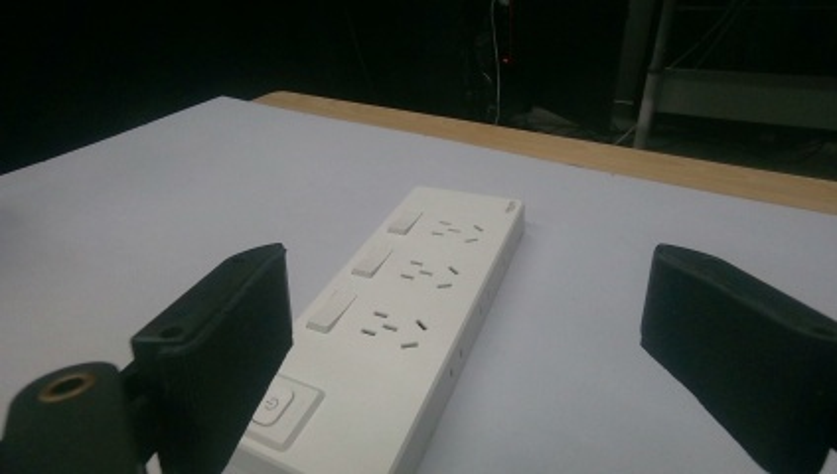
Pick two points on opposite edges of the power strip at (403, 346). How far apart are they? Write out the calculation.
Actual span ≈ 8.7 cm
Opposite edges: (312, 304), (459, 372)
Span in pixels = √((459 − 312)² + (372 − 304)²) = 162 px
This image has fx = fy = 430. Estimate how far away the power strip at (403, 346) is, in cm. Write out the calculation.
Depth = focal length × actual span / span in pixels = 430 × 8.7 / 162 = 23.1 cm
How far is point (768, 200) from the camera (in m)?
0.341
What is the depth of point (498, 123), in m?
2.199
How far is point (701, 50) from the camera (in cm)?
170.0
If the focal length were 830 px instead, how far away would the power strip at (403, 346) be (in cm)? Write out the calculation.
Depth = focal length × actual span / span in pixels = 830 × 8.7 / 162 = 44.6 cm
